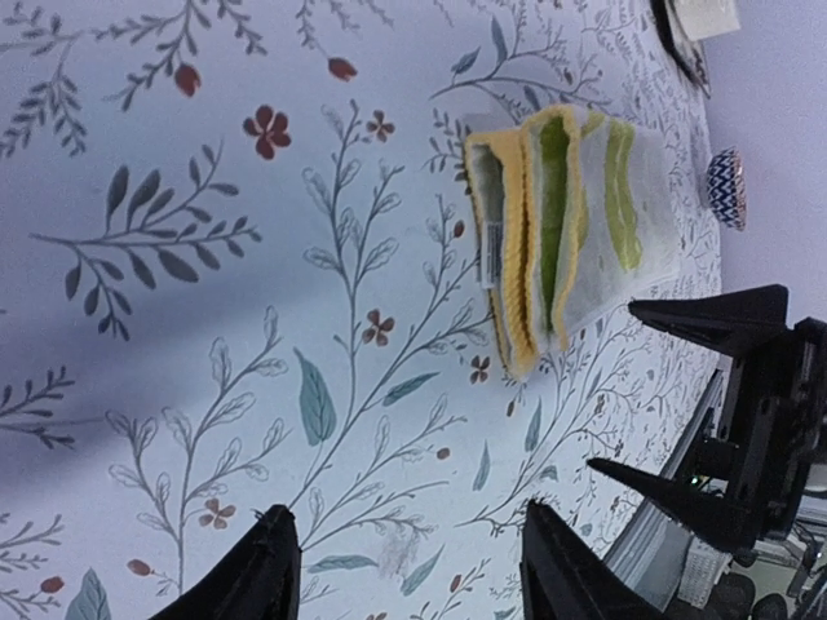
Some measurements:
Left or right: which way must the jaws travel to line up with the towel at (573, 212)?
Answer:
right
Report the distance the towel at (573, 212) lies ahead of the fingertips along the gripper's heading. Report lengths in centimetres. Roughly is fine. Don't use digits.
Answer:
thirteen centimetres
Which one, up or down in the camera frame, makes the tool point straight at the towel at (573, 212)?
Answer:
up
